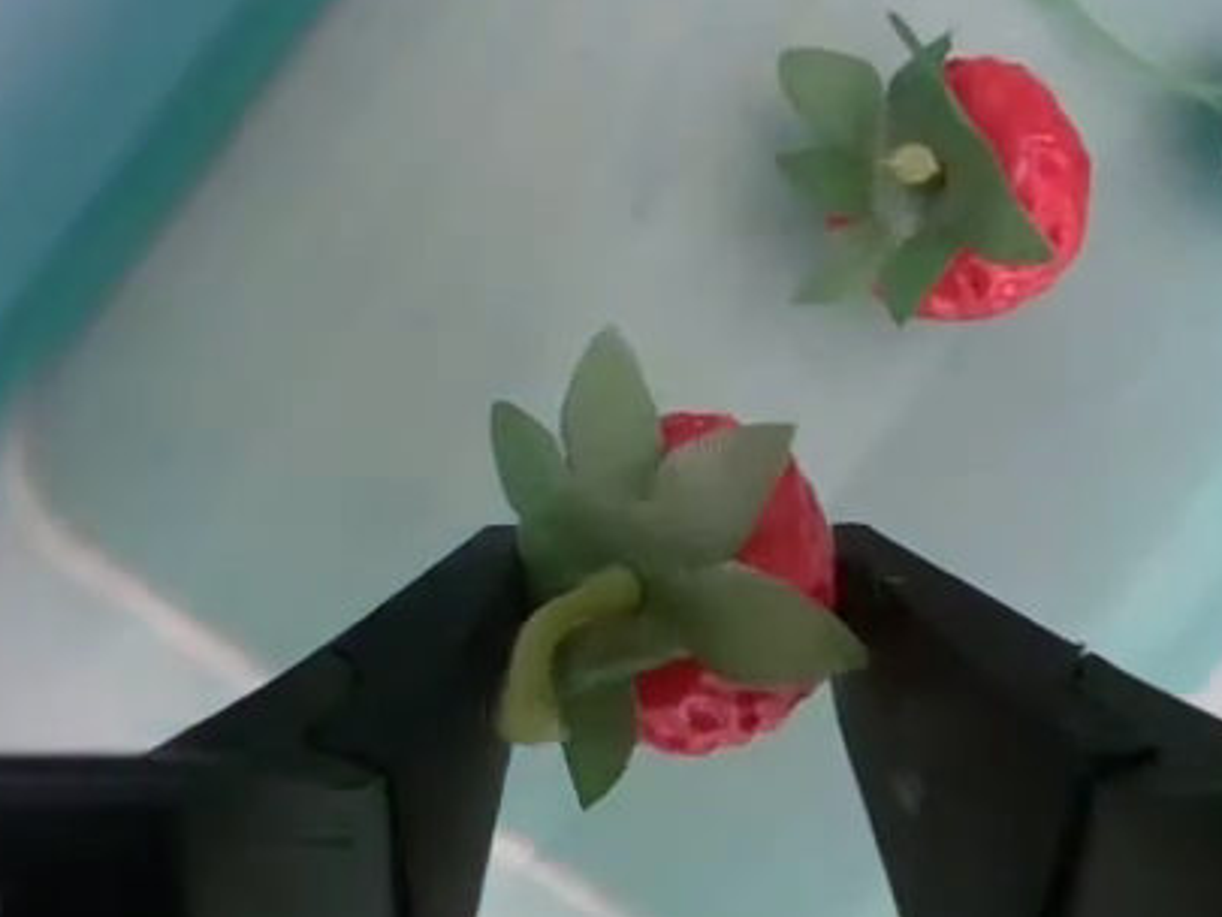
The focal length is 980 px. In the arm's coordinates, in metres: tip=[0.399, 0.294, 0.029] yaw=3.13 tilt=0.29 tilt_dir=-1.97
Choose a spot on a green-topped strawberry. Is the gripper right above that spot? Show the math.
Green-topped strawberry: pixel (680, 644)
Going straight down, the gripper lands at: (680, 572)
Offset right in the picture ≈ -0.005 m
Offset up in the picture ≈ 0.000 m
Picture right, in the arm's axes = (cos(yaw), sin(yaw)) = (cos(3.13), sin(3.13)) = (-1.000, 0.012)
Picture up, in the arm's axes = (-sin(yaw), cos(yaw)) = (-0.012, -1.000)
Move = offset right × picture right + offset up × picture up = -0.005 × (-1.000, 0.012) + 0.000 × (-0.012, -1.000) = (0.005, 0.000) m
Target = tip + move = (0.399, 0.294) + (0.005, 0.000) = (0.404, 0.294) m
Distance to move = √(0.005² + 0.000²) = 0.005 m
Lined up (within 0.02 m)? 0.005 < 0.02, so yes
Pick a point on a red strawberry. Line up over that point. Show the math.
Red strawberry: pixel (707, 713)
Going straight down, the gripper lands at: (680, 572)
Offset right in the picture ≈ -0.002 m
Offset up in the picture ≈ -0.008 m
Picture right, in the arm's axes = (cos(yaw), sin(yaw)) = (cos(3.13), sin(3.13)) = (-1.000, 0.012)
Picture up, in the arm's axes = (-sin(yaw), cos(yaw)) = (-0.012, -1.000)
Move = offset right × picture right + offset up × picture up = -0.002 × (-1.000, 0.012) + (-0.008) × (-0.012, -1.000) = (0.002, 0.008) m
Target = tip + move = (0.399, 0.294) + (0.002, 0.008) = (0.401, 0.302) m
Distance to move = √(0.002² + 0.008²) = 0.008 m
Lined up already (within 0.02 m)? 0.008 < 0.02, so yes
